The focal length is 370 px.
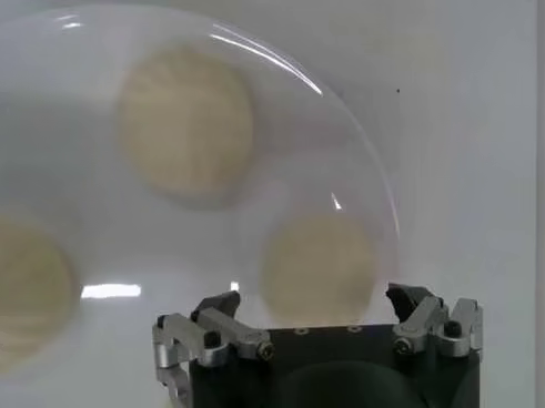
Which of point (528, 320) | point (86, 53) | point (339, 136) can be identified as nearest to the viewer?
point (86, 53)

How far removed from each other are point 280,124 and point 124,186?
11.0 centimetres

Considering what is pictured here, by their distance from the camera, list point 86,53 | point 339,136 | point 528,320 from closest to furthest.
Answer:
1. point 86,53
2. point 339,136
3. point 528,320

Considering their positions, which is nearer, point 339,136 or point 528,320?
point 339,136

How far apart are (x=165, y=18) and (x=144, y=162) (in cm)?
9.3

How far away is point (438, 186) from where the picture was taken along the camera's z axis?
0.985 feet

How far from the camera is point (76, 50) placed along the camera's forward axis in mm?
221

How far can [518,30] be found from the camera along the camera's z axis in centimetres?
32.6

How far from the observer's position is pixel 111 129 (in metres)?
0.228

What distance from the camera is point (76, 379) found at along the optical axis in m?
0.224

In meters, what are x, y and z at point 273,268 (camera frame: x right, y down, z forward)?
(0.001, 0.046, 0.257)

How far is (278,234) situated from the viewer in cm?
25.8

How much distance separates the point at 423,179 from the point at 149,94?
21.6cm

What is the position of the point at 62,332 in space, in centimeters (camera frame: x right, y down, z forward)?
(-12.4, 7.6, 22.3)

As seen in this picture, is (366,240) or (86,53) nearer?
(86,53)

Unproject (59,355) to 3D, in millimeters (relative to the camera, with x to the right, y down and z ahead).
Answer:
(-126, 90, 222)

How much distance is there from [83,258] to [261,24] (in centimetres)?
19.3

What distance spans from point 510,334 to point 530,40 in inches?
10.90

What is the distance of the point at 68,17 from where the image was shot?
0.736 feet

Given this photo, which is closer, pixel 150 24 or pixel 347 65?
pixel 150 24

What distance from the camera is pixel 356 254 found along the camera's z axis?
0.902 feet

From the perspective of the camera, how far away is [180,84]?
23.8 centimetres

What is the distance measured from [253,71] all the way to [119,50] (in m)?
0.083
